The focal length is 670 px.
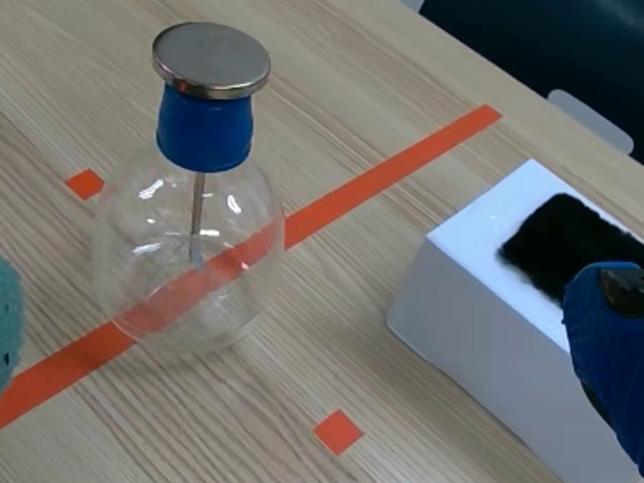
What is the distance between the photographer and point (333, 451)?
33.9cm

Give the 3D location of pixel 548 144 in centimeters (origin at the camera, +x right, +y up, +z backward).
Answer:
(19.2, 8.2, -56.2)

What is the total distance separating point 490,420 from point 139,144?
0.28 metres

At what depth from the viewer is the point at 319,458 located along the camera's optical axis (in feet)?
1.10

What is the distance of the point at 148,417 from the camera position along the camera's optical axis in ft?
1.08

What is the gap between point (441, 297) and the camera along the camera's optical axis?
13.98 inches

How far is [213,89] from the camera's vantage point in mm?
259

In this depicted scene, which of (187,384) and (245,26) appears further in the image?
(245,26)

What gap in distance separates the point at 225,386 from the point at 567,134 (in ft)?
1.28

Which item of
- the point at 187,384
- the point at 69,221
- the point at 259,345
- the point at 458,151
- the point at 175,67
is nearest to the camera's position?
the point at 175,67

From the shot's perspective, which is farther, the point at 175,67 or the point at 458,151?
the point at 458,151

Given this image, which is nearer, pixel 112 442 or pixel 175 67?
pixel 175 67

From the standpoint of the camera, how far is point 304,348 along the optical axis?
14.82 inches

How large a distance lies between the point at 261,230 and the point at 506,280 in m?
0.12

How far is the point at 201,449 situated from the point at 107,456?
4.3 centimetres

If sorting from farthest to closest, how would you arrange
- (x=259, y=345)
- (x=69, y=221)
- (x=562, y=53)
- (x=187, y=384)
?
(x=562, y=53)
(x=69, y=221)
(x=259, y=345)
(x=187, y=384)

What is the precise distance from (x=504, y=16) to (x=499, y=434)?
1.665 ft

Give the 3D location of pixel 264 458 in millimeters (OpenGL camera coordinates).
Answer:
(-28, -107, -328)

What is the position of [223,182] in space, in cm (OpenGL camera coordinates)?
(-4.3, 2.6, -29.9)

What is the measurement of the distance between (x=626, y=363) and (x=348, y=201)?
37.1cm

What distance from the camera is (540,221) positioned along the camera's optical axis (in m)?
0.36

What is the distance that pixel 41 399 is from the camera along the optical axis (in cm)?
32.5

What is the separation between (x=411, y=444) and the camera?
350 millimetres
